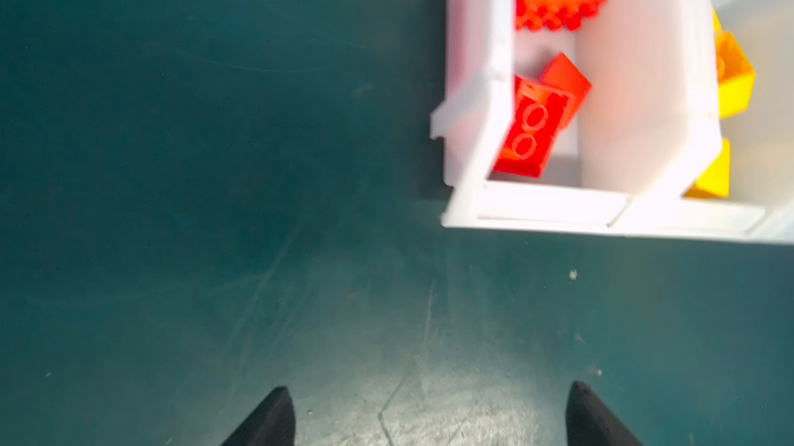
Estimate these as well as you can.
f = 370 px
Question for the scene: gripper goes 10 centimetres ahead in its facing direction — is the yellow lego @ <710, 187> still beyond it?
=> yes
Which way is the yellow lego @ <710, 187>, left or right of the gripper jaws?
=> right
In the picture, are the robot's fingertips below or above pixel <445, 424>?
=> above
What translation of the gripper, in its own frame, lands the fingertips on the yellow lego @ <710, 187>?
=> right 19.0 centimetres / down 2.2 centimetres / forward 15.4 centimetres
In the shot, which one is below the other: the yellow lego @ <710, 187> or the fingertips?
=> the fingertips
